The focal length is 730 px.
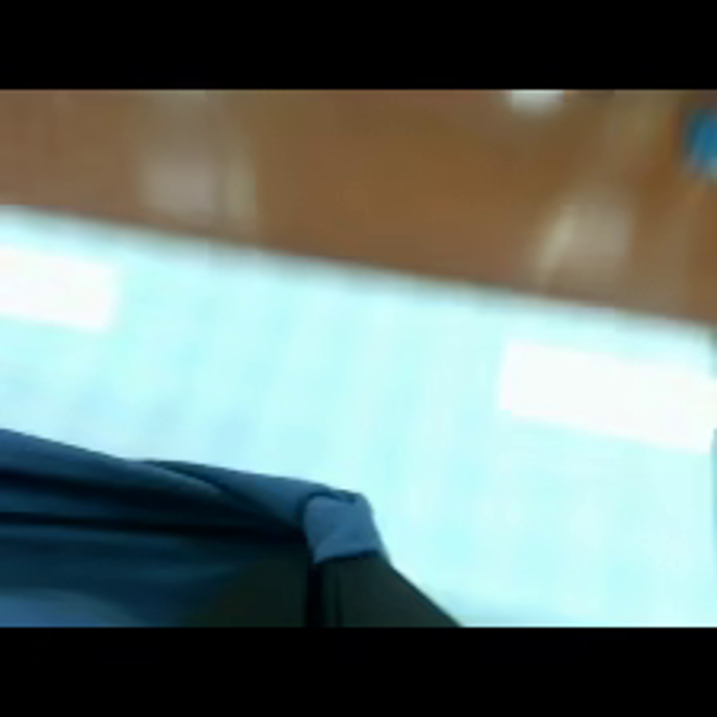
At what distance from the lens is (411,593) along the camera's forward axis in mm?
147
